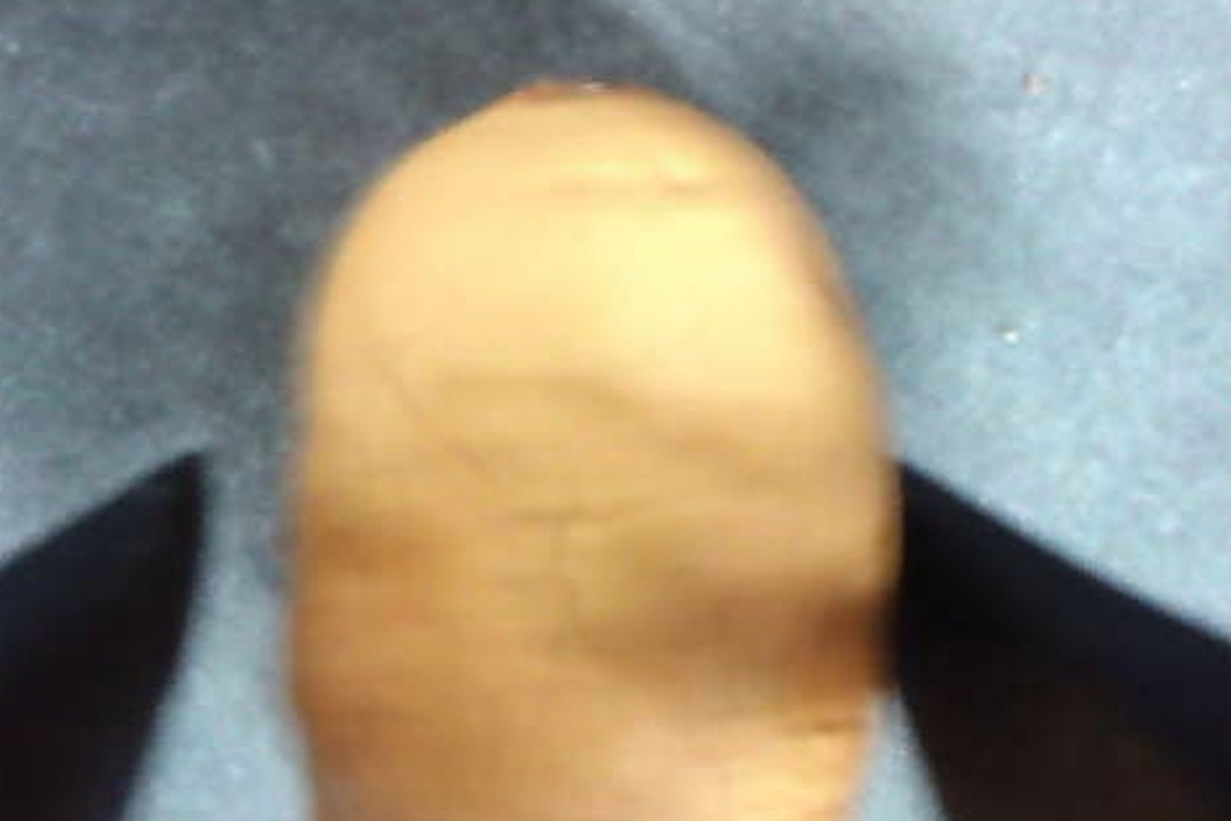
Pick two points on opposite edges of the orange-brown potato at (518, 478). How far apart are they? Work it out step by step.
Physical span ≈ 5.4 cm
Edges: (285, 478), (895, 478)
Span in pixels = 895 - 285 = 610 px
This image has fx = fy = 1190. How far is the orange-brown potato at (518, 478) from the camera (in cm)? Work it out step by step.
Depth = focal length * physical span / span in pixels = 1190 * 5.4 / 610 = 10.5 cm
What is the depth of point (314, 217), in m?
0.152
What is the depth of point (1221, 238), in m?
0.154
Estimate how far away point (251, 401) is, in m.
0.155
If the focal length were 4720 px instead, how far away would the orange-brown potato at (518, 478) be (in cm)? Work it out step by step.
Depth = focal length * physical span / span in pixels = 4720 * 5.4 / 610 = 41.8 cm
